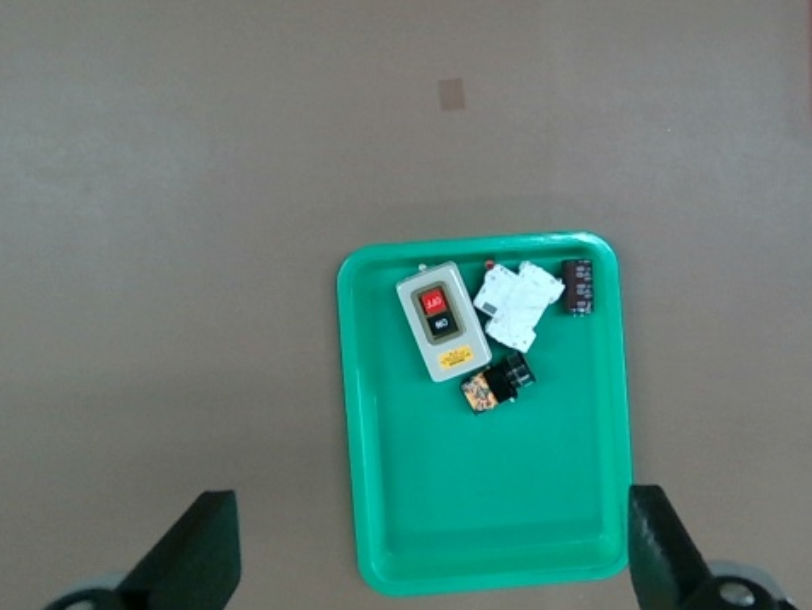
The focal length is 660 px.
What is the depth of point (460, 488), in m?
0.642
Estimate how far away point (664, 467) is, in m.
0.651
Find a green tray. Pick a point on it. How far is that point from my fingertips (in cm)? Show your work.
Where the fingertips would meet: at (437, 500), depth ≈ 16.4 cm
Green tray: at (504, 498), depth ≈ 64.3 cm
Ahead = object depth − fingertip depth = 64.3 − 16.4 = 47.9 cm
Right of the fingertips ≈ 3.6 cm
Down from the fingertips ≈ 17.9 cm
Straight-line distance = √(ahead² + right² + down²) = √(47.9² + 3.6² + 17.9²) = 51.3 cm
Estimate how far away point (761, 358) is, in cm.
65.2
